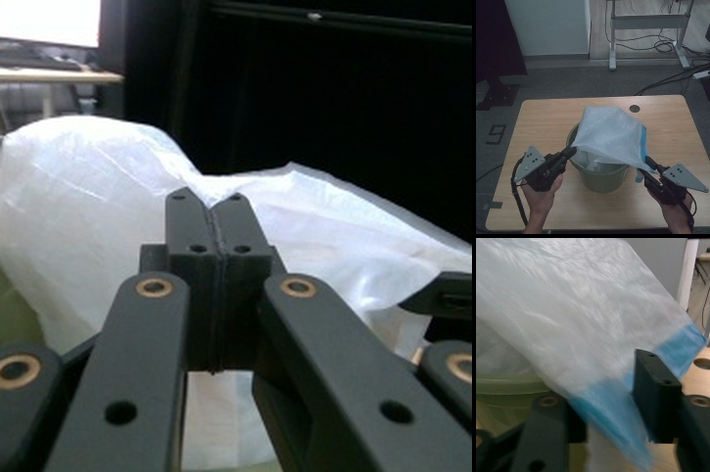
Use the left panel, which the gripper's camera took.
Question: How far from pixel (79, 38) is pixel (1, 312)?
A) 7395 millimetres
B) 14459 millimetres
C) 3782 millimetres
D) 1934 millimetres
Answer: D

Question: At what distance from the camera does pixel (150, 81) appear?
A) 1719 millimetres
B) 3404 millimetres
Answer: A

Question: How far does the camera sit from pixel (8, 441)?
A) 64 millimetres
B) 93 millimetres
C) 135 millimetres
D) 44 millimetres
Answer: D

